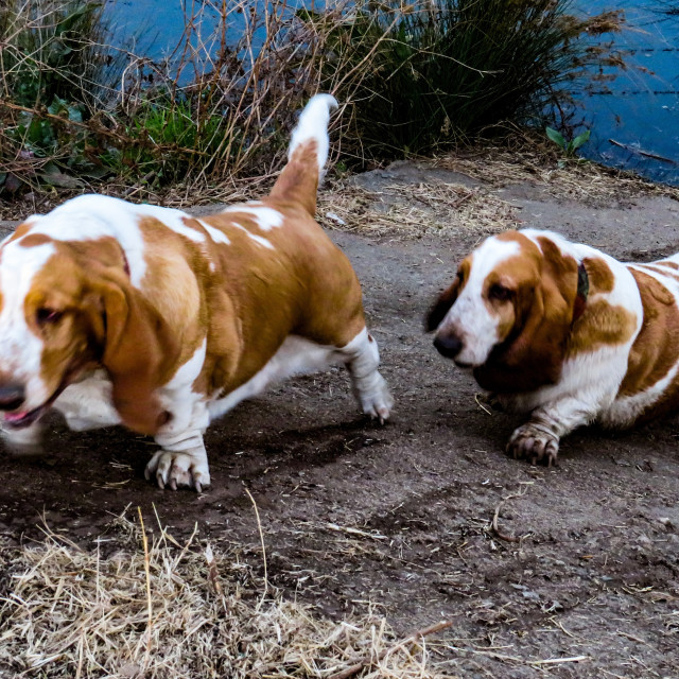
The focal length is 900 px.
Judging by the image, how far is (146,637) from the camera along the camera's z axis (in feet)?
6.56

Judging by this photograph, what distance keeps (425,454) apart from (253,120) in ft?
13.3

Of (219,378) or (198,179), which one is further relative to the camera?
(198,179)

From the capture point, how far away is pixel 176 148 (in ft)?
20.4

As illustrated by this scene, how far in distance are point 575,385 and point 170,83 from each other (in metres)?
4.24

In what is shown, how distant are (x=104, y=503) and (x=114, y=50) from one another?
5641mm

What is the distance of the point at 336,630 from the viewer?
2.11 metres

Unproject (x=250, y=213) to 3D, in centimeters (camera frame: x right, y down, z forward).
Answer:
(-30, -42, 302)

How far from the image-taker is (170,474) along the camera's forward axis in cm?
272

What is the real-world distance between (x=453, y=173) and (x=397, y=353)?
341 cm

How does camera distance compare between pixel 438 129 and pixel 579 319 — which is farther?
pixel 438 129

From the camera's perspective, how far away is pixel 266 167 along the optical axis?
670cm

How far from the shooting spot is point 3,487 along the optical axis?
262 cm

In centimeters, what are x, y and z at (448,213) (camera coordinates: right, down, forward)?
(79, -91, 653)

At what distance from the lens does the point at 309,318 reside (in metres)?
3.04

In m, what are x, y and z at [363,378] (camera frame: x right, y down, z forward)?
(0.09, 0.15, 3.44)

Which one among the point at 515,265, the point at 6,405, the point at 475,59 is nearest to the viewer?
the point at 6,405

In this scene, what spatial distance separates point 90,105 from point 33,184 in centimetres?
112

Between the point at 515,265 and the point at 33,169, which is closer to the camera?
the point at 515,265

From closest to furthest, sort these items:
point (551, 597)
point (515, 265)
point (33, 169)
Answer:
point (551, 597)
point (515, 265)
point (33, 169)

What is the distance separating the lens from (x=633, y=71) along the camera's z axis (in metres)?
7.60

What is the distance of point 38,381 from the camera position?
2.04 metres

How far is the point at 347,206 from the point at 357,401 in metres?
3.03
